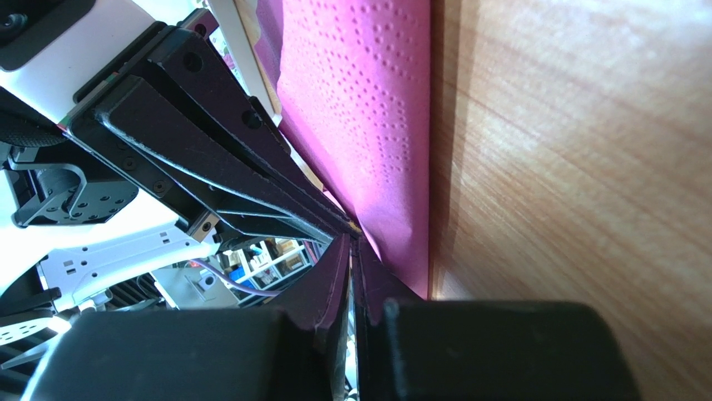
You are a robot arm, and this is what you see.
Query: Measure the gap from the fingertips to the dotted pink sheet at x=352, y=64.
Result: 8.8 cm
